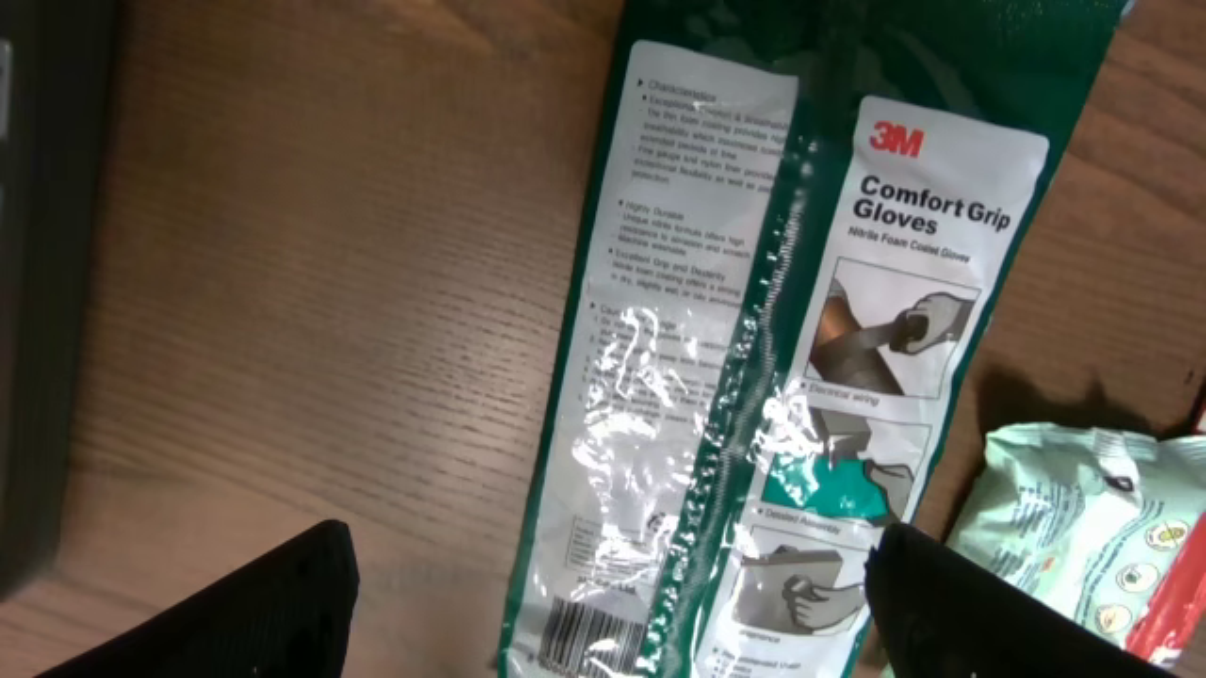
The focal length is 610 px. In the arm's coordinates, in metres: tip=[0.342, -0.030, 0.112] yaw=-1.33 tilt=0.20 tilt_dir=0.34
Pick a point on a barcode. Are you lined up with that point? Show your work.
Barcode: at (588, 641)
Going straight down, the gripper lands at: (611, 359)
Gap right in the picture ≈ -0.007 m
Gap up in the picture ≈ -0.111 m
Picture right, in the arm's axes = (cos(yaw), sin(yaw)) = (cos(-1.33), sin(-1.33)) = (0.238, -0.971)
Picture up, in the arm's axes = (-sin(yaw), cos(yaw)) = (0.971, 0.238)
Move = gap right × picture right + gap up × picture up = -0.007 × (0.238, -0.971) + (-0.111) × (0.971, 0.238) = (-0.109, -0.020) m
Goal = tip + move = (0.342, -0.030) + (-0.109, -0.020) = (0.233, -0.050) m
Length of the move = √((-0.109)² + (-0.020)²) = 0.111 m
Lined up (within 0.02 m)? 0.111 ≥ 0.02, so no
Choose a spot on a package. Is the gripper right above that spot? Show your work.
Package: at (835, 132)
Going straight down, the gripper lands at: (611, 359)
Gap right in the picture ≈ 0.065 m
Gap up in the picture ≈ 0.072 m
Picture right, in the arm's axes = (cos(yaw), sin(yaw)) = (cos(-1.33), sin(-1.33)) = (0.238, -0.971)
Picture up, in the arm's axes = (-sin(yaw), cos(yaw)) = (0.971, 0.238)
Move = gap right × picture right + gap up × picture up = 0.065 × (0.238, -0.971) + 0.072 × (0.971, 0.238) = (0.085, -0.046) m
Goal = tip + move = (0.342, -0.030) + (0.085, -0.046) = (0.427, -0.076) m
Length of the move = √(0.085² + (-0.046)²) = 0.097 m
Lined up (within 0.02 m)? 0.097 ≥ 0.02, so no
